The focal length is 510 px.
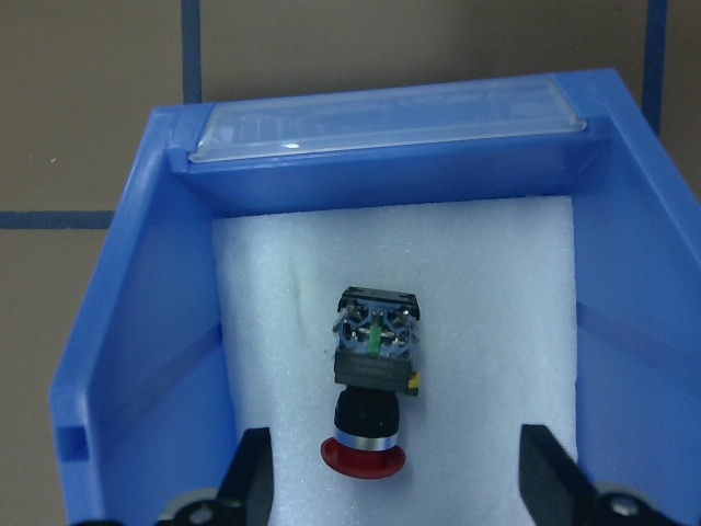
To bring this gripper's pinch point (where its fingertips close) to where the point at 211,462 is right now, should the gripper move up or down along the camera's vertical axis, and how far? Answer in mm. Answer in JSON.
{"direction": "down", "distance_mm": 32}

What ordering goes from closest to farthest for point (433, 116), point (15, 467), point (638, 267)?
point (638, 267), point (433, 116), point (15, 467)

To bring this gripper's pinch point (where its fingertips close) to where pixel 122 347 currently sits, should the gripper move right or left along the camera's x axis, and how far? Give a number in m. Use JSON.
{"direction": "left", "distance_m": 0.086}

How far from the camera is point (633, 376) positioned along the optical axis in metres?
0.194

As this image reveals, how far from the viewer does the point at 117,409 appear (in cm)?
15.7

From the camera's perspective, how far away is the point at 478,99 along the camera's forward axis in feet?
0.696

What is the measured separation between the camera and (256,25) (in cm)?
26.2

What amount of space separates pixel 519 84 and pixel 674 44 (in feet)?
0.355

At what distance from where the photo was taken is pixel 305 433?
0.822 ft

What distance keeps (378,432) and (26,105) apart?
248 millimetres

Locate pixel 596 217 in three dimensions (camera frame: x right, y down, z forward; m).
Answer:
(0.103, -0.020, 0.214)

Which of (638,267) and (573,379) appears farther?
(573,379)

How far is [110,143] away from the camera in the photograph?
271 millimetres

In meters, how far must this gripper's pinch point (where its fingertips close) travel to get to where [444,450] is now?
0.101

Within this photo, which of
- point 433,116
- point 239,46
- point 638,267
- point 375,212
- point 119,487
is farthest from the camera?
point 239,46

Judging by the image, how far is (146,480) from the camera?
0.172 metres

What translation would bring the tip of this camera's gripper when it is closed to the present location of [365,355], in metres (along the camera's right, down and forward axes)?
(-0.007, -0.019, 0.056)

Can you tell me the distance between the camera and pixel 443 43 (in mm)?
260

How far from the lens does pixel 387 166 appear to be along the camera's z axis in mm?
210

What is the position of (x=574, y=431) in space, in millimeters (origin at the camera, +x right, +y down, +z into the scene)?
(108, 81, 249)

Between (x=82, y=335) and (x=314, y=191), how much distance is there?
0.113 meters

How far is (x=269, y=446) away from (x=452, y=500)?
14.7 centimetres

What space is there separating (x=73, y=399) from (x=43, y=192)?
7.03 inches

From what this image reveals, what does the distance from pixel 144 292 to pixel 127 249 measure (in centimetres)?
1.6

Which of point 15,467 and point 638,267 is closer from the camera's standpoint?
point 638,267

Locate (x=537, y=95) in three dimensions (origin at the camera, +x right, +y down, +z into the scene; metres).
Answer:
(0.076, -0.070, 0.209)

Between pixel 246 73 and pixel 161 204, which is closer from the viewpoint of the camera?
pixel 161 204
